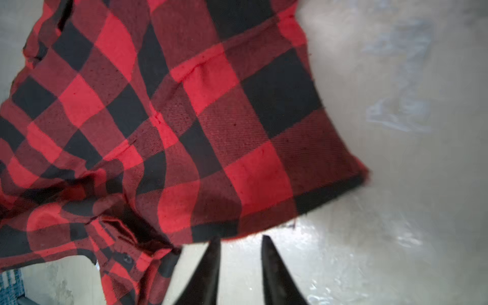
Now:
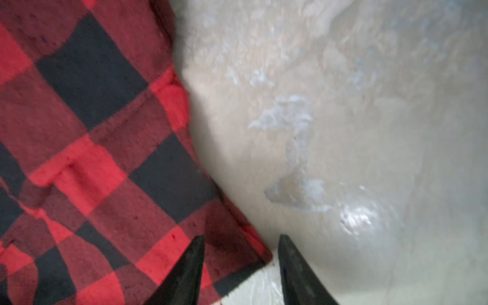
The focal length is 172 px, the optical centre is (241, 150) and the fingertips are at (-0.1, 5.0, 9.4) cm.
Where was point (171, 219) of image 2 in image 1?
[265, 133]
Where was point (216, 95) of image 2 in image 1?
[332, 24]
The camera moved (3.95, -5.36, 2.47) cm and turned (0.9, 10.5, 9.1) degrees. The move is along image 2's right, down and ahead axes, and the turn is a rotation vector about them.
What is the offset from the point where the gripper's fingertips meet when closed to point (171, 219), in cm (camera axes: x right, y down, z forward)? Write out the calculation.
In image 1: (265, 133)
Lens distortion: small
With the camera's turn undone = (265, 133) rotated by (-0.9, -10.5, -9.1) degrees = (231, 135)
Shift in y = 135 − 219 = -84 px
Pixels from centre = 135 − 150 = -15 px
Depth = (focal length × move down − pixels from centre × move ahead) ÷ shift = (172 × (-5.36) − (-15) × 2.47) ÷ (-84) = (-921.92 − (-37.05)) ÷ (-84) = -884.87 ÷ (-84) = 10.5 cm
Right of the camera ≈ -4.3 cm
Down from the camera ≈ 3.9 cm
Offset = (right, down, depth) − fingertips = (-4.3, 3.9, 10.5) − (-0.1, 5.0, 9.4) = (-4.2, -1.1, 1.1) cm
Is that point where the fingertips would close? maybe
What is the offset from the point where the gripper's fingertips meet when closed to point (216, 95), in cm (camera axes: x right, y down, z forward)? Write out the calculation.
In image 1: (332, 24)
Lens distortion: small
With the camera's turn undone = (332, 24) rotated by (-0.9, -10.5, -9.1) degrees = (276, 27)
Shift in y = 27 − 95 = -68 px
Pixels from centre = 27 − 150 = -123 px
Depth = (focal length × move down − pixels from centre × move ahead) ÷ shift = (172 × (-5.36) − (-123) × 2.47) ÷ (-68) = (-921.92 − (-303.81)) ÷ (-68) = -618.11 ÷ (-68) = 9.1 cm
Right of the camera ≈ -1.3 cm
Down from the camera ≈ -2.7 cm
Offset = (right, down, depth) − fingertips = (-1.3, -2.7, 9.1) − (-0.1, 5.0, 9.4) = (-1.2, -7.7, -0.3) cm
Is that point where the fingertips would close? no
